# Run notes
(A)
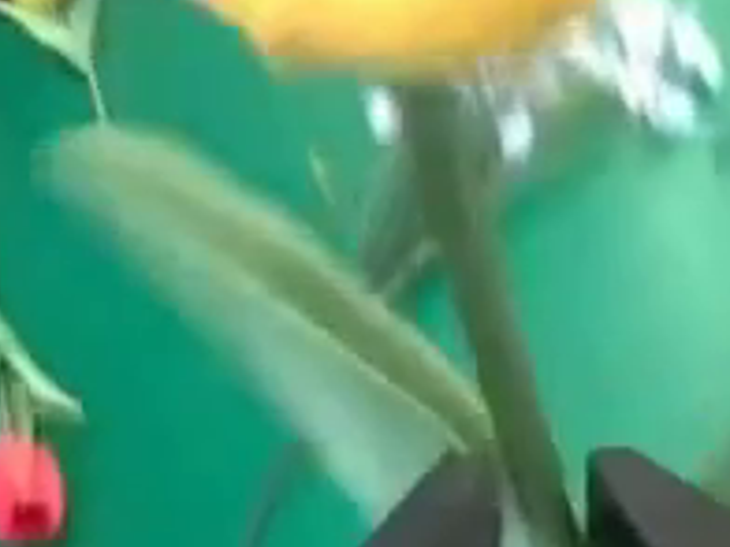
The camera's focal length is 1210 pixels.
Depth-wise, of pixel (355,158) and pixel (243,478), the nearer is pixel (243,478).
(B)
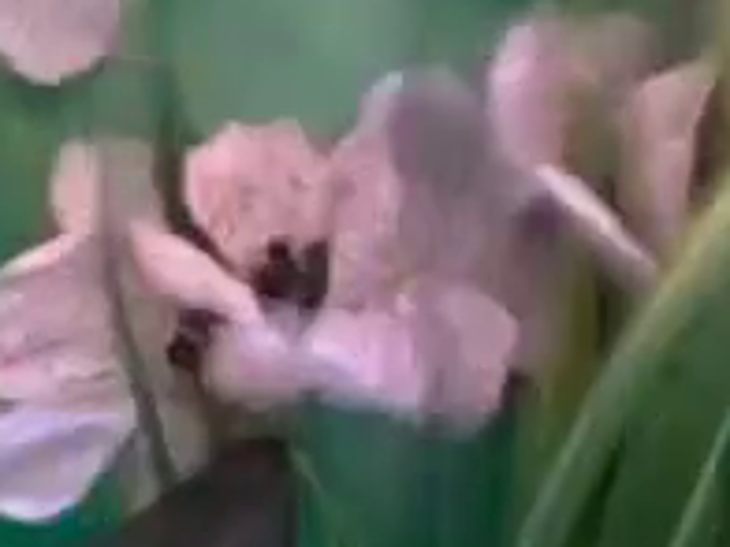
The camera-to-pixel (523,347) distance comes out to 4.3 inches.
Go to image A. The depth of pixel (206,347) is 21.3 inches.
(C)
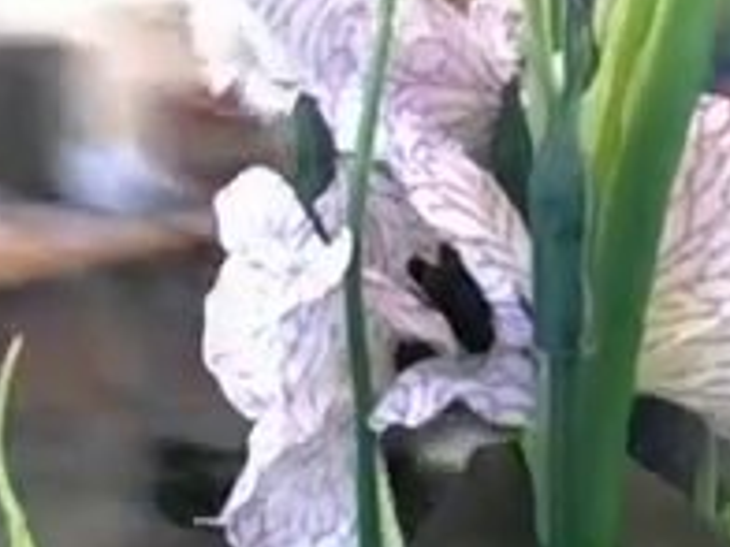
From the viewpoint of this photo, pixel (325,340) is 4.5 inches away.
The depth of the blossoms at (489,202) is 4.2 inches.
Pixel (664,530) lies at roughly 3.3 inches from the camera.
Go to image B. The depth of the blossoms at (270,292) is 4.2 inches.
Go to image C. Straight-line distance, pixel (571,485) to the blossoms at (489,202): 1.1 inches.
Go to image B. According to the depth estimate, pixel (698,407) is 4.2 inches from the camera.
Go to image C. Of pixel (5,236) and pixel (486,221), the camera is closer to pixel (486,221).
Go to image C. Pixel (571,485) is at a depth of 3.6 inches.
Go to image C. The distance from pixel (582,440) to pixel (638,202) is 0.8 inches.
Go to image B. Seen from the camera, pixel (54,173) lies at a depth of 4.3 inches.
